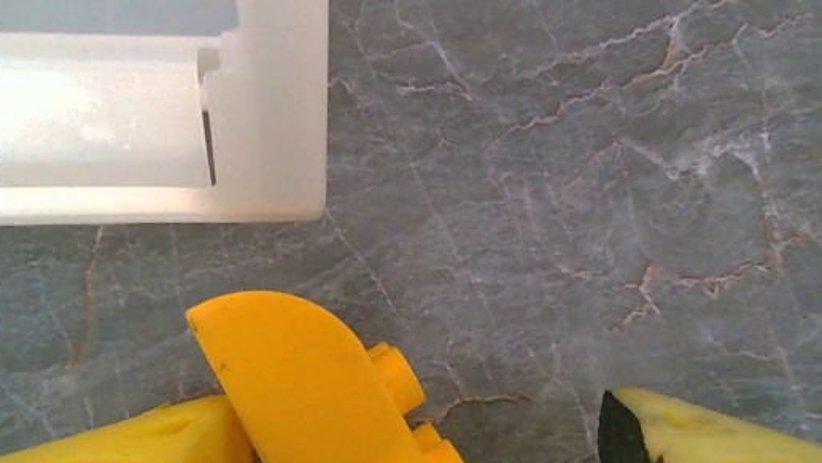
To bring the tool in line with the containers located at 282,48, nudge it left.
In the photo, the yellow brick located at 339,438 is found to the left of the gripper.
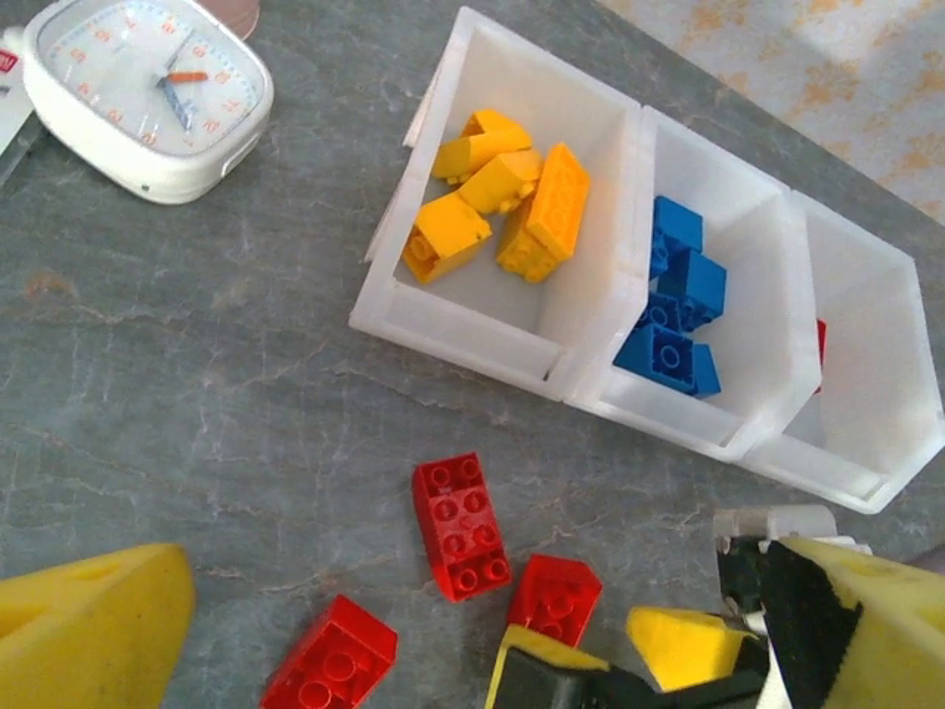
To bring the tool in line with the white clock located at 148,89, nudge it left.
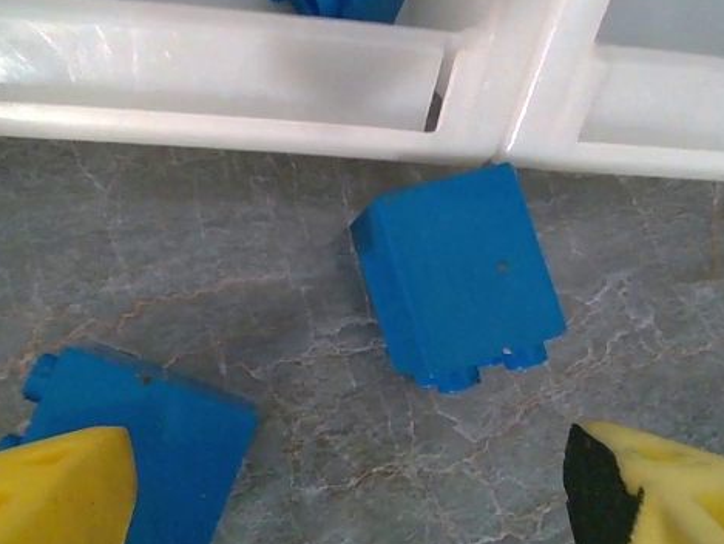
To bring the tool in line with the small blue plastic brick located at 457,274, nudge it right.
